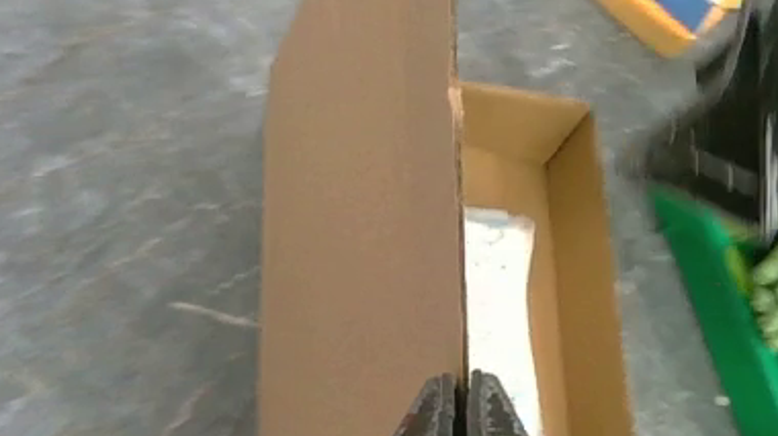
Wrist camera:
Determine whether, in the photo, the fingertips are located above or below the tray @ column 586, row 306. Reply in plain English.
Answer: In the photo, the fingertips are below the tray @ column 586, row 306.
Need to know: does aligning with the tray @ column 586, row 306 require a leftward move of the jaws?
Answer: nope
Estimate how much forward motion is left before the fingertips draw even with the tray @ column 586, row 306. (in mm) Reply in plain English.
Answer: Depth-wise, along the approach, the tray @ column 586, row 306 lies in front of the fingers by 212 millimetres.
